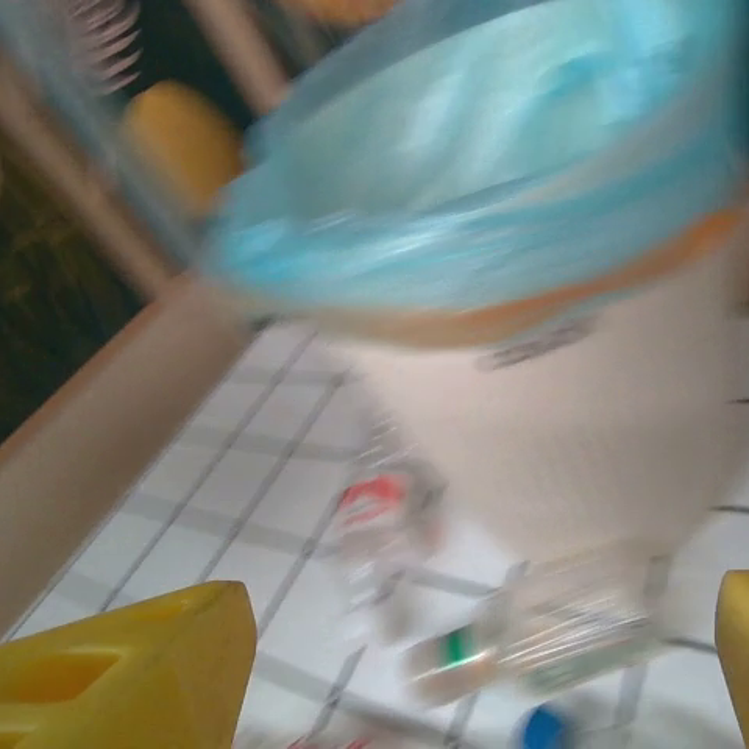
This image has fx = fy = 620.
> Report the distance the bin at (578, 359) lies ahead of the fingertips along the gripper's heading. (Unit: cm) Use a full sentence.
The forward offset of the bin at (578, 359) from the gripper's fingertips along the tool axis is 17.9cm.
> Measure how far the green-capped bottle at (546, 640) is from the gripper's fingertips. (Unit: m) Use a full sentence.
Distance from the claw tips to the green-capped bottle at (546, 640) is estimated at 0.348m.
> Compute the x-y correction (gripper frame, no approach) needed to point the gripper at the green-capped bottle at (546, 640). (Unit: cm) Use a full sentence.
In the tool frame, pointing the fingers straight at the green-capped bottle at (546, 640) calls for a shift of 5.0cm right and 26.5cm down.
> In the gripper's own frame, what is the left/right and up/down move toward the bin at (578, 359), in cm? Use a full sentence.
Aligning the claw with the bin at (578, 359) in the end effector's frame takes 4.6cm right and 4.0cm down.
